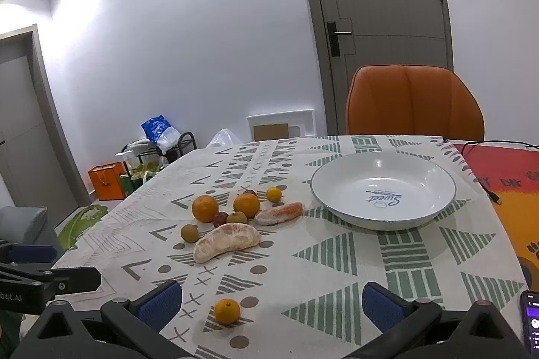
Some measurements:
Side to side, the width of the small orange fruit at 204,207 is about 4.0 cm.
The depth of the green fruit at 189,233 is 38.1 cm.
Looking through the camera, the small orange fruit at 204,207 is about 41.0 cm away.
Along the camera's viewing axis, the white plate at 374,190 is 41.1 cm out.
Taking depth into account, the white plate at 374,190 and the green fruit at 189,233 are 28.0 cm apart.
